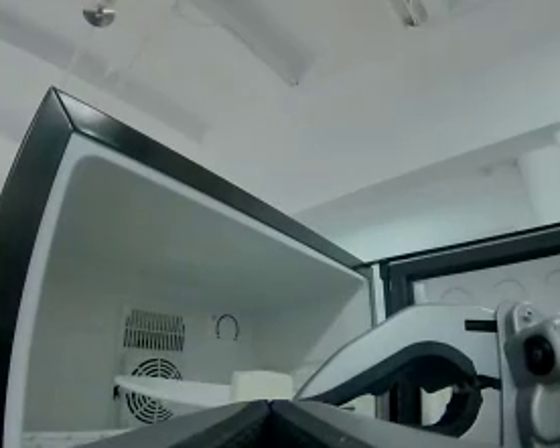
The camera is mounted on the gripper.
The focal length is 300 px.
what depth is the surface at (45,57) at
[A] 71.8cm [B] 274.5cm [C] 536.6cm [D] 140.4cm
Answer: B
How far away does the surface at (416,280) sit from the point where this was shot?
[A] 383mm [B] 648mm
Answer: A
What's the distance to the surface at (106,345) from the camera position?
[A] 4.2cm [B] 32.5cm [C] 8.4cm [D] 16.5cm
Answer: B
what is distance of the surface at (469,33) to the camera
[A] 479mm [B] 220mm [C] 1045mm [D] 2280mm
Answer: D
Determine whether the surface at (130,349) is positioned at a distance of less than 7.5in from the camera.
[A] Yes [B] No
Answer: B
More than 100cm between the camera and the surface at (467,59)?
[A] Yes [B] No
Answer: A
